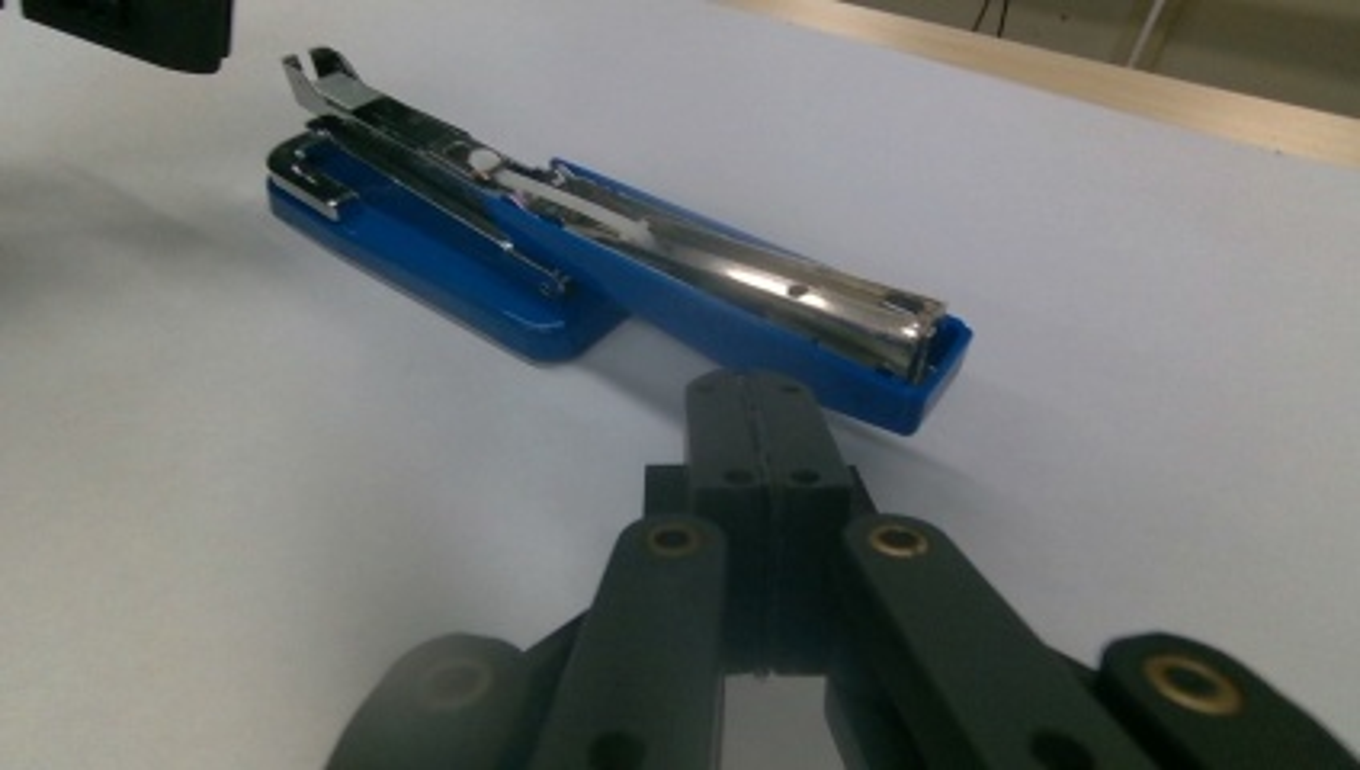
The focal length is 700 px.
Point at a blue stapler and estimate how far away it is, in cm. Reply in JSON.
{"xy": [546, 251], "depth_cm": 16.8}
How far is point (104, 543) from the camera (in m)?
0.14
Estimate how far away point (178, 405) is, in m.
0.17
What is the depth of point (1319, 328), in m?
0.18
